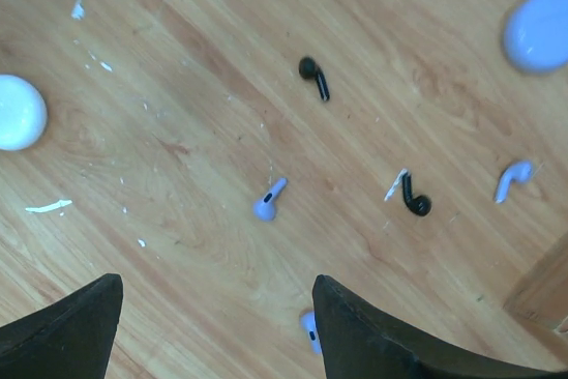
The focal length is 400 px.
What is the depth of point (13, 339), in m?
0.087
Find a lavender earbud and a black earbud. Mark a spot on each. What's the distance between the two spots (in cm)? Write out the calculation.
Lavender earbud: pixel (520, 171), depth ≈ 27.9 cm
Black earbud: pixel (419, 205), depth ≈ 28.3 cm
Gap in the image plane ≈ 7.4 cm
Depth gap = 28.3 - 27.9 = 0.4 cm
Total distance = √(gap in the image plane² + depth gap²) = √(7.4² + 0.4²) = 7.4 cm
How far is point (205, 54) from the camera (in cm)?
27.8
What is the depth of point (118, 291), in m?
0.150
